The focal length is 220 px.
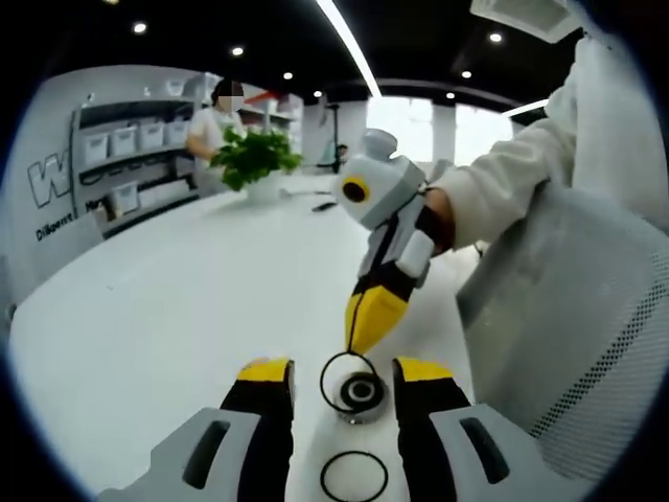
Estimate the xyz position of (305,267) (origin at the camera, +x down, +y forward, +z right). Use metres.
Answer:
(0.016, 0.353, -0.054)

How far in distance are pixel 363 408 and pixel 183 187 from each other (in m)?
2.813

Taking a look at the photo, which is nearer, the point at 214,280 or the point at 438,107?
the point at 214,280

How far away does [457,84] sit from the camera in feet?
9.650

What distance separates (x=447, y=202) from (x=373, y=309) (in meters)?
0.128

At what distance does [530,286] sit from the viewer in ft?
0.555

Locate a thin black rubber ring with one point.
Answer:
(321, 383)

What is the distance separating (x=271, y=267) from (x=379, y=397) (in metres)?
0.270

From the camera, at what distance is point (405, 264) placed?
0.486 feet

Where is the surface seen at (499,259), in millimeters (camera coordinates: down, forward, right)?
(4, 227, 199)

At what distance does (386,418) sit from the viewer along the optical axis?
0.438ft

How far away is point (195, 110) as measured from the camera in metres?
1.644

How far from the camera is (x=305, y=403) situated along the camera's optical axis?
0.147 meters

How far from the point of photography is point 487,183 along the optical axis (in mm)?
186

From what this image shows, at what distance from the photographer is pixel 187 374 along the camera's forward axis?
6.05 inches

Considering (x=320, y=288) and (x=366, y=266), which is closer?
(x=366, y=266)

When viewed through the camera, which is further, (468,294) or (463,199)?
(468,294)

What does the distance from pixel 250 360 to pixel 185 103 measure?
2.664 metres
